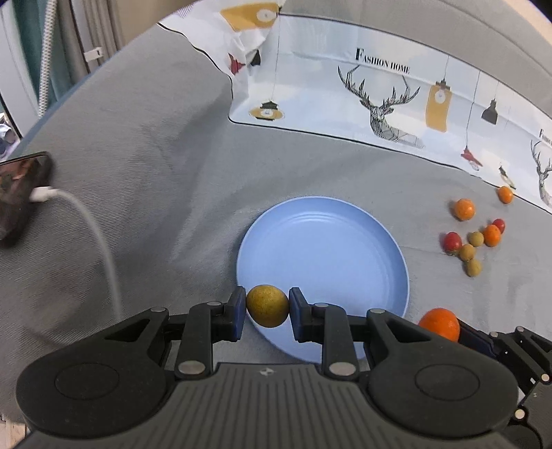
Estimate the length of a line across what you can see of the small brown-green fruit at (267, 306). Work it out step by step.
Real size ≈ 2.3 cm
Endpoints: (267, 285), (267, 327)
Size in the image = 327 - 285 = 42 px
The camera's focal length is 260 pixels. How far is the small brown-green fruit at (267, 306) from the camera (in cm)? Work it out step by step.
Distance from the camera = focal length · real size / size in the image = 260 · 2.3 / 42 = 14.2 cm
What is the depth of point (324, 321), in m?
0.090
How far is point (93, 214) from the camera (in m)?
0.151
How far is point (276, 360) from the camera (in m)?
0.223
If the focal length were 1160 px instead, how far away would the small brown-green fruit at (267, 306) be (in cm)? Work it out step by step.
Distance from the camera = focal length · real size / size in the image = 1160 · 2.3 / 42 = 63.5 cm
